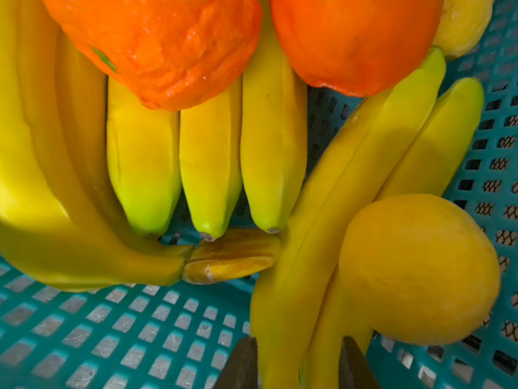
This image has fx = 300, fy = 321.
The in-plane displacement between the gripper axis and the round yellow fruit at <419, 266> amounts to 4.3 centimetres right and 1.7 centimetres up.
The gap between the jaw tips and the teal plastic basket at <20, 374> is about 8.6 centimetres.
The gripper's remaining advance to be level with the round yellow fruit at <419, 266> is 2.0 centimetres.
